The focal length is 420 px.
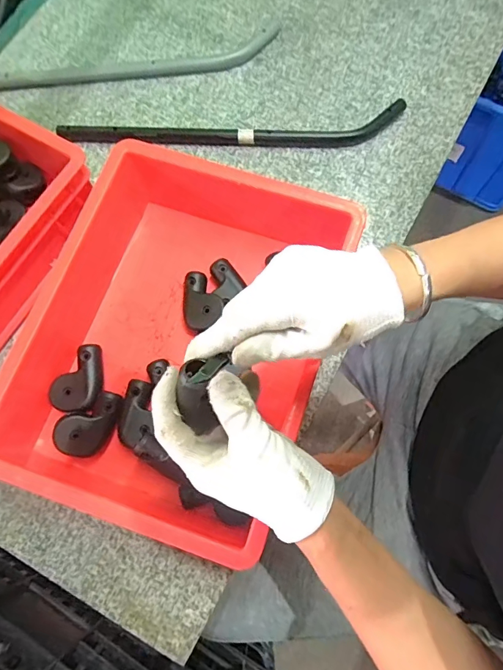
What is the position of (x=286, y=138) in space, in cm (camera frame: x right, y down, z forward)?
(4.3, -24.1, 53.1)

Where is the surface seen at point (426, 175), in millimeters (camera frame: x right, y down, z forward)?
(213, -194, 518)

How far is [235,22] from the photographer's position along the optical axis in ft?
1.976

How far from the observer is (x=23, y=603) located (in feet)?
1.267

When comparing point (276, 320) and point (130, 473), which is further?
point (130, 473)

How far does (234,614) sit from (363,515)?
18.5 cm

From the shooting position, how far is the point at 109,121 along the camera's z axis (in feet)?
1.827

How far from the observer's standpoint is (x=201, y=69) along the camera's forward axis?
57.2 centimetres

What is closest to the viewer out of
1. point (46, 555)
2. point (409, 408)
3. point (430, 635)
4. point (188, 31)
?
point (430, 635)

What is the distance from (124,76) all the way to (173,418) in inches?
19.77

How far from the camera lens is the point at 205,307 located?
1.465 feet

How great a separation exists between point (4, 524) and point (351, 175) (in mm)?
540

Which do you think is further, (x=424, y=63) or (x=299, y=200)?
(x=424, y=63)

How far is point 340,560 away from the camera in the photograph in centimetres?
25.9

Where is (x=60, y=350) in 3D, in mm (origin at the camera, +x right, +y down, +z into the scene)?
(-197, 16, 445)

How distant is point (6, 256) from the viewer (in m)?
0.427

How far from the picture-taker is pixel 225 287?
17.88 inches

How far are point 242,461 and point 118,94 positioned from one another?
0.524 m

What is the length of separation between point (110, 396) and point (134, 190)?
221mm

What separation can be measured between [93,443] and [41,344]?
0.114 meters

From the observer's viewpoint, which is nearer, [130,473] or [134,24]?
[130,473]

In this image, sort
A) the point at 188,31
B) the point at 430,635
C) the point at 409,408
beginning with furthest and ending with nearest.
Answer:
1. the point at 188,31
2. the point at 409,408
3. the point at 430,635

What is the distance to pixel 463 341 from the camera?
0.501m
